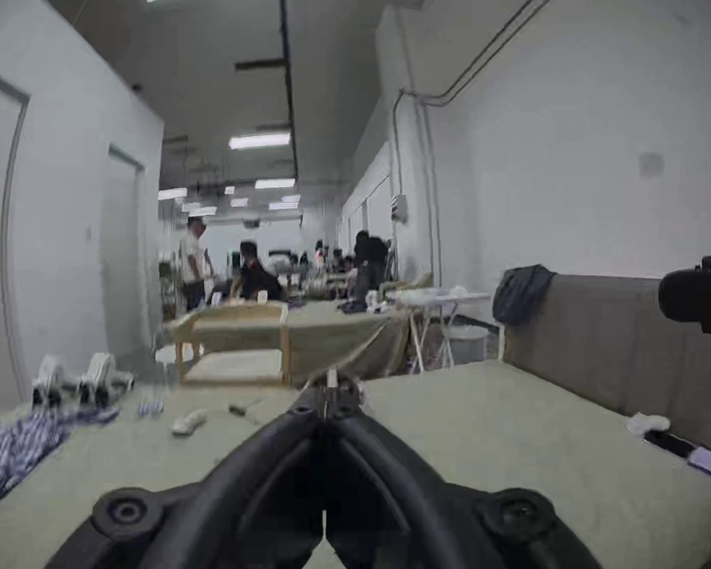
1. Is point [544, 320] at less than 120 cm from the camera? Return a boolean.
true
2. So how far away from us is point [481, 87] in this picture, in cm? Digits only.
276.7
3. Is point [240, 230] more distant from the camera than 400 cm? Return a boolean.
true
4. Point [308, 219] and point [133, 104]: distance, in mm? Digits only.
5335
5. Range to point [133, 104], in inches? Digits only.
89.6
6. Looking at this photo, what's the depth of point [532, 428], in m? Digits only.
0.620
